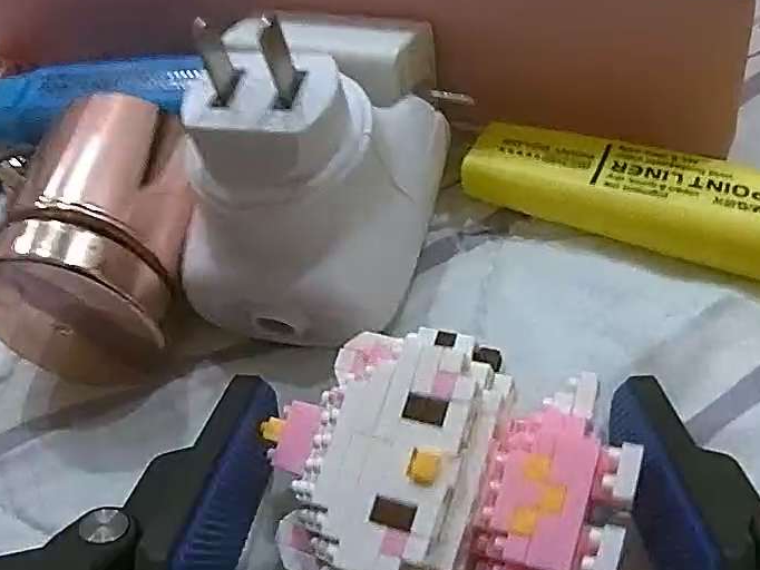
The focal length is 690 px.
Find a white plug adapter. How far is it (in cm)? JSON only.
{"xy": [313, 182], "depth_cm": 11.8}
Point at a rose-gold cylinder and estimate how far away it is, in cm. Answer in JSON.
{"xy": [77, 277], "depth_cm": 11.6}
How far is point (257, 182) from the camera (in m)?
0.118
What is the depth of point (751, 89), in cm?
17.4
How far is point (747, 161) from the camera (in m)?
0.156
